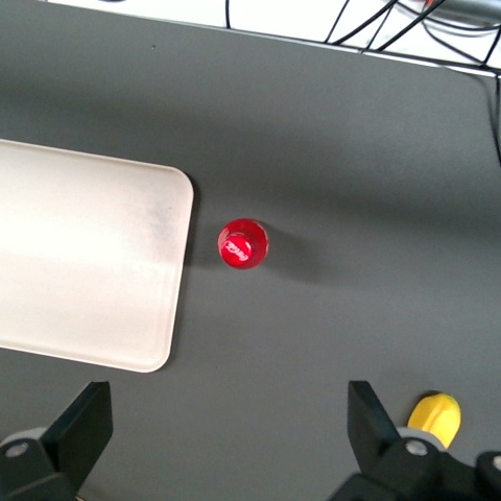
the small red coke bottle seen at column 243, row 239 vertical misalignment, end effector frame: up: 0.039 m
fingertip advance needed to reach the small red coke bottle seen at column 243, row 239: 0.189 m
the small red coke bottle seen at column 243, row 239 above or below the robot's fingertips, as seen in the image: above
